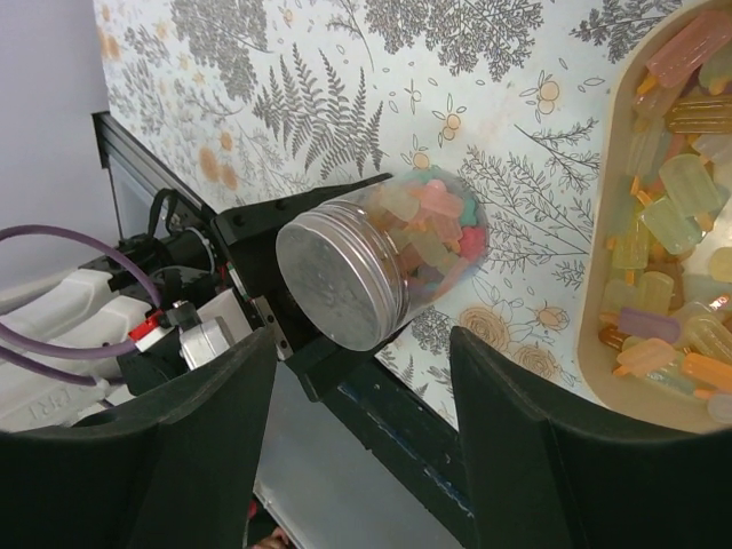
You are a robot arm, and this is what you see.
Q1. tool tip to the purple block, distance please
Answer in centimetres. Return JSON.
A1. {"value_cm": 16.0}

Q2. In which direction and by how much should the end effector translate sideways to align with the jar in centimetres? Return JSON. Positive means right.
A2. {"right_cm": 0.4}

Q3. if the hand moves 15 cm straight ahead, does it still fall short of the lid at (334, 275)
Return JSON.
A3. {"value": false}

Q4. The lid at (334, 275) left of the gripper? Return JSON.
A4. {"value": true}

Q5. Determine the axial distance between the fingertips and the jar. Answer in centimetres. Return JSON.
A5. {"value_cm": 7.4}

